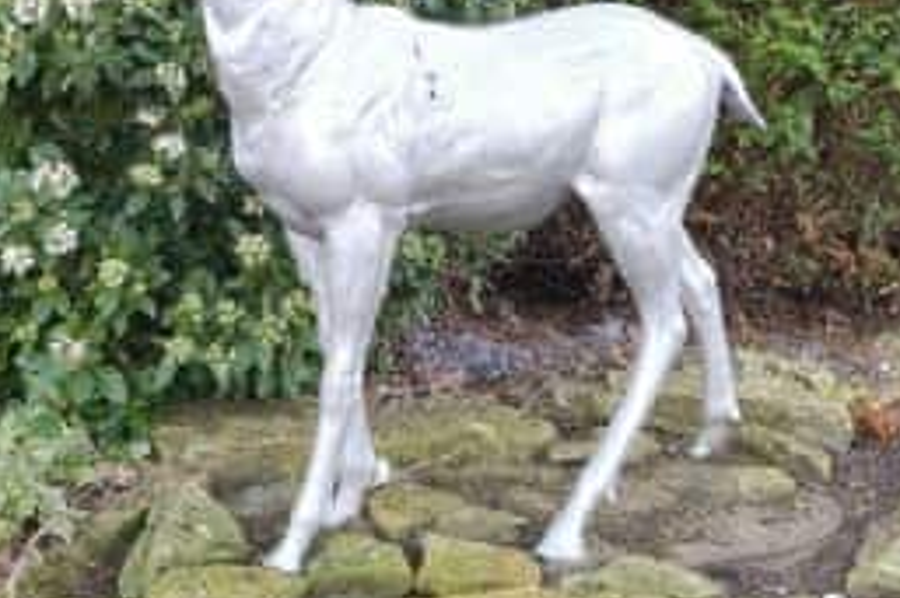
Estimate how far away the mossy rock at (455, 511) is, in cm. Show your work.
Edges: (363, 511), (527, 521)
Real span ≈ 32.6 cm
Span in the image = √((527 - 363)² + (521 - 511)²) = 164 px
Focal length ≈ 1990 px
Distance = focal length · real span / span in the image = 1990 · 32.6 / 164 = 395.6 cm
